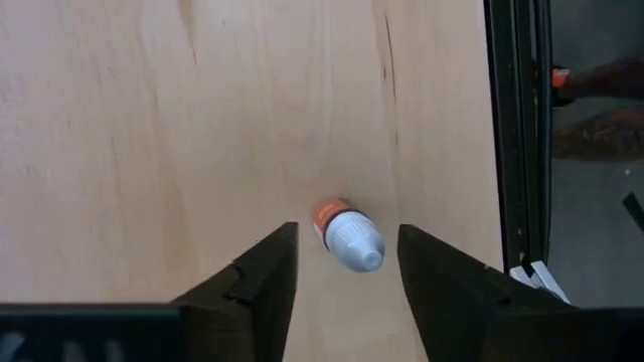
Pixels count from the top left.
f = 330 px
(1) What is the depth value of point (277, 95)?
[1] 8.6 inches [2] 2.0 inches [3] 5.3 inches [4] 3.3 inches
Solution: 3
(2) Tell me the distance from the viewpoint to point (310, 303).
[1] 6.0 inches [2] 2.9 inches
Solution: 1
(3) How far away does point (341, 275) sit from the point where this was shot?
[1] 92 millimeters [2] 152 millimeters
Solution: 2
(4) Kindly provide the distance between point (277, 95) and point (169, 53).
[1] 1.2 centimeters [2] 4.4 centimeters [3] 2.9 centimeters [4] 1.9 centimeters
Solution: 2
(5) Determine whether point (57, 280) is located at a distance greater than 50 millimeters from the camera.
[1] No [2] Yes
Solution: 2
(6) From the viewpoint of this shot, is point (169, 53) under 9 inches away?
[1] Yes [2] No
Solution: 1
